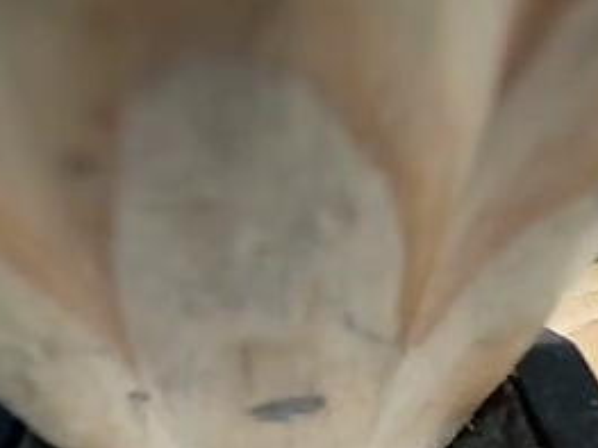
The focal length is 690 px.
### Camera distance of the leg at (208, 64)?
1.8 inches.

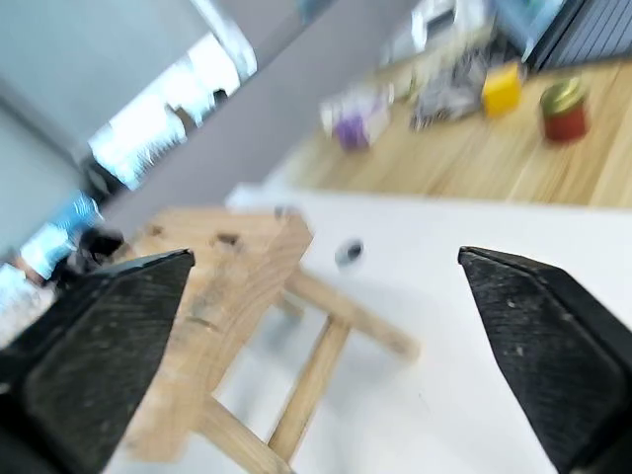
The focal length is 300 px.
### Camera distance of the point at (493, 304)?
3.2 inches.

